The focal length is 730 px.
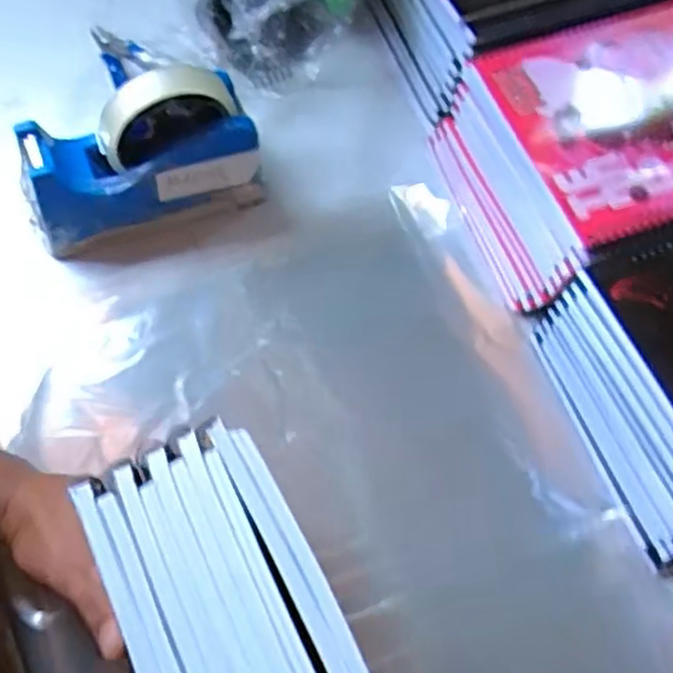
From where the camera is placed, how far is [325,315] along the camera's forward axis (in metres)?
0.509

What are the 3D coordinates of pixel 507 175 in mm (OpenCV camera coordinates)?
(115, -114, 504)

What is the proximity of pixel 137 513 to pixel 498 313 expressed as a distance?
33.1cm

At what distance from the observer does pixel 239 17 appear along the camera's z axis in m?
0.513

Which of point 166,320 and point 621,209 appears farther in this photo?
point 166,320

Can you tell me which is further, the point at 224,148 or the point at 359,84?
the point at 359,84

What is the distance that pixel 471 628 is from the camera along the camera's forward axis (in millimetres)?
505

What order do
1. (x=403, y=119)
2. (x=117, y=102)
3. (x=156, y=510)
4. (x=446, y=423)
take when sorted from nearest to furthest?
1. (x=156, y=510)
2. (x=117, y=102)
3. (x=446, y=423)
4. (x=403, y=119)

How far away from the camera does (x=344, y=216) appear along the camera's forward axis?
1.773 feet

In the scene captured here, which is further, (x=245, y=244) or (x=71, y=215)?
(x=245, y=244)

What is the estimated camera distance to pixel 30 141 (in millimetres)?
441

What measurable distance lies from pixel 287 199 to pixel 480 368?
185mm

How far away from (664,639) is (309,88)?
456 millimetres

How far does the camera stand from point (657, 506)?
1.480ft

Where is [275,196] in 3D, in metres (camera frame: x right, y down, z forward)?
(-0.048, -0.107, 0.537)

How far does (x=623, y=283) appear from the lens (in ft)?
1.399

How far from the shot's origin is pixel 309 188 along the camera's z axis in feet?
1.790

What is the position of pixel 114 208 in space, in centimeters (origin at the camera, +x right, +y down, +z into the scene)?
(-15.2, -8.9, 48.0)

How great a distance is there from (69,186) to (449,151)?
28.1 centimetres

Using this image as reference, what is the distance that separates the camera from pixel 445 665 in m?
0.510

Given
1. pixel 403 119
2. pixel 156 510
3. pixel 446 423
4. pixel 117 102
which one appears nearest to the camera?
pixel 156 510

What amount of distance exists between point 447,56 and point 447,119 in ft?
0.151

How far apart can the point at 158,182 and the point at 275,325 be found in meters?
0.125
